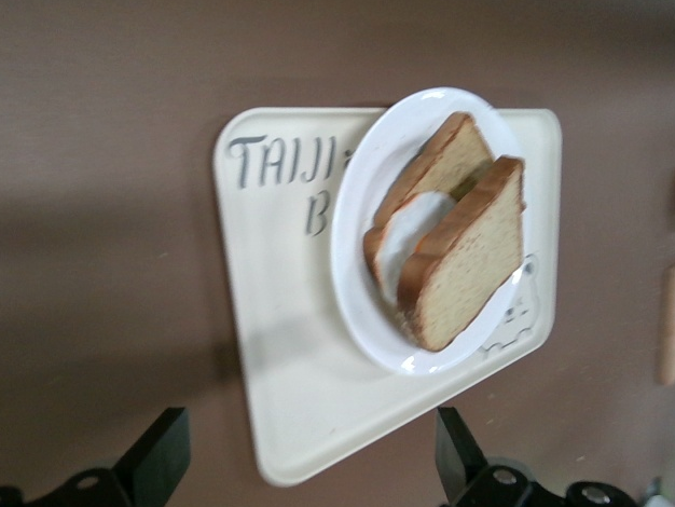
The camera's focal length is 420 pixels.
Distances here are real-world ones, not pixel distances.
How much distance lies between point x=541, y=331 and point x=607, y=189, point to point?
0.213 metres.
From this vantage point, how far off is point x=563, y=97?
0.456 metres.
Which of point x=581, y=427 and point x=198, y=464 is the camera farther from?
Point x=581, y=427.
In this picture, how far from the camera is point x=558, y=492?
0.585 metres.
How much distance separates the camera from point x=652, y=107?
0.582 metres.
